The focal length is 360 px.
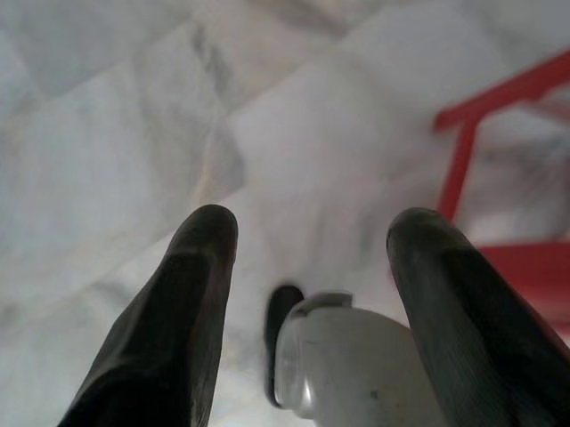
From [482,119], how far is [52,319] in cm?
78.2

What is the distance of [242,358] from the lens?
0.619 metres

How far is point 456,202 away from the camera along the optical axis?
1.733 feet

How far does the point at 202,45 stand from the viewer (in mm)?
669

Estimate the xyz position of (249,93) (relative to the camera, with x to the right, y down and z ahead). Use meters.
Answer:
(-0.080, -0.226, 0.662)

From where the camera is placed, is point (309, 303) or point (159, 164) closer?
point (309, 303)

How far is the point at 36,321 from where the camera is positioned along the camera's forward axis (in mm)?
614

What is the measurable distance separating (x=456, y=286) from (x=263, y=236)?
57.7cm

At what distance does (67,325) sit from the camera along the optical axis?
0.616 meters

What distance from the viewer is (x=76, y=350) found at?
613mm

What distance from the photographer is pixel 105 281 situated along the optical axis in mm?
624

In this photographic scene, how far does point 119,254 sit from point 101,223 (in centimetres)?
6.5

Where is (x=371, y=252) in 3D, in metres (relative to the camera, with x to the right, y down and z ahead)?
(0.141, 0.066, 0.644)

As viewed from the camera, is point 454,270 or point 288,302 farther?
point 288,302

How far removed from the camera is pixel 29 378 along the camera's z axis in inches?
23.89

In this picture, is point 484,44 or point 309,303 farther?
point 484,44

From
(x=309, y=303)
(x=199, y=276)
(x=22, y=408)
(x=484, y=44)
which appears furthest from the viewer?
(x=484, y=44)

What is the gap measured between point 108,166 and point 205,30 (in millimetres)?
313

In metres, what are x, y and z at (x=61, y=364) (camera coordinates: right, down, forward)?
(-0.400, 0.257, 0.611)

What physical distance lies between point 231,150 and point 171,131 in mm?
115

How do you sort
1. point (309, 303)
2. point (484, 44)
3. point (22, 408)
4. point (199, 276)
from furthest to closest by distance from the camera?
point (484, 44) → point (22, 408) → point (309, 303) → point (199, 276)

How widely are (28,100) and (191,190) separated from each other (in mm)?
354

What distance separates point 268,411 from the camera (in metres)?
0.614
